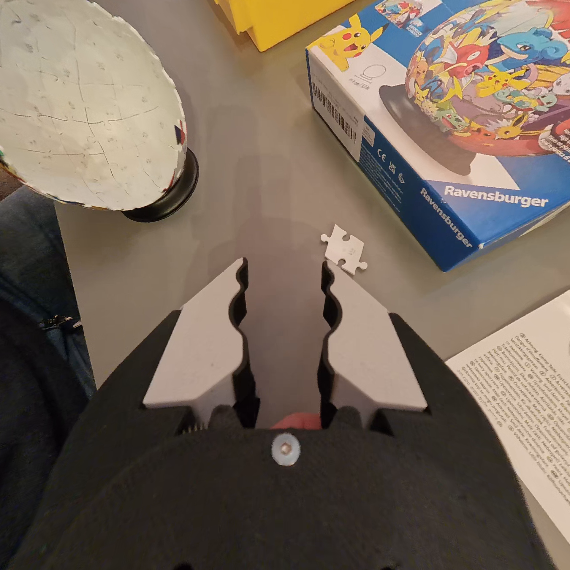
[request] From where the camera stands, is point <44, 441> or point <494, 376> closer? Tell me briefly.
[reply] Between point <44, 441> and point <494, 376>, the one that comes first in depth is point <494, 376>.
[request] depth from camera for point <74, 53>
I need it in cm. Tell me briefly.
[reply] The distance from the camera to point <74, 53> is 18.5 centimeters.
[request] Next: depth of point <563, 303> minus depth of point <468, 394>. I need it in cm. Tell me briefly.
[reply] The depth of point <563, 303> exceeds that of point <468, 394> by 8.4 centimeters.
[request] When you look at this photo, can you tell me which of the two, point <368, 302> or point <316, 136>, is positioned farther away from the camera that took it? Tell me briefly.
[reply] Of point <368, 302> and point <316, 136>, the one with the larger depth is point <316, 136>.
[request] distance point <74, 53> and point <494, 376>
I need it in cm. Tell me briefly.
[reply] The 3D distance between point <74, 53> and point <494, 376> comes to 37.7 centimeters.
